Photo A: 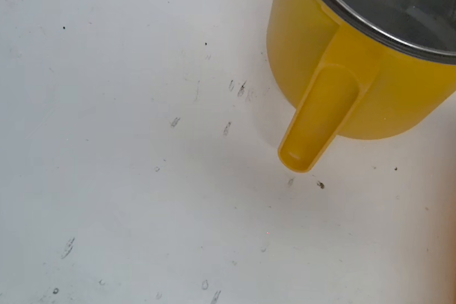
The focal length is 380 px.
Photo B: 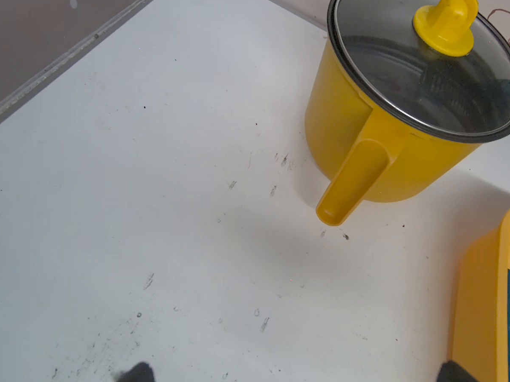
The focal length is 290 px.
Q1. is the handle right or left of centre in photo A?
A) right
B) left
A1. A

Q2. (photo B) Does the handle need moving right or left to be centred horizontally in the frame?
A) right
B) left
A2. B

